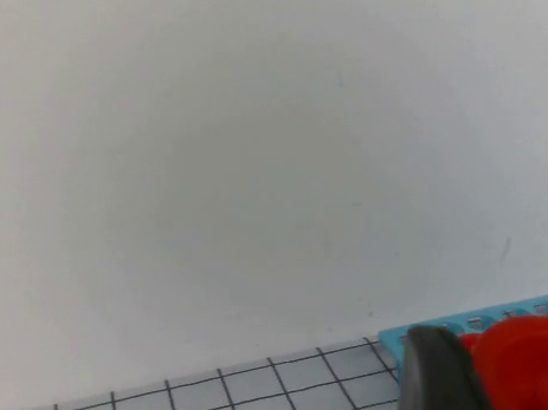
How much greater is the camera distance to the point at (100, 382) than to the point at (60, 114)?

4 inches

Estimate depth: the point at (285, 173).

25 inches

What's the spatial distance between the point at (60, 114) and the point at (70, 168)?

2 inches

What's the distance from my viewpoint to the point at (169, 269)?

25 inches

Measure how far the point at (142, 200) and the point at (169, 269) are from each other.

3 inches

how far the point at (65, 119) from the point at (285, 173)

7 inches

Less than 50 inches between the lens and the point at (142, 200)? (yes/no)

Yes

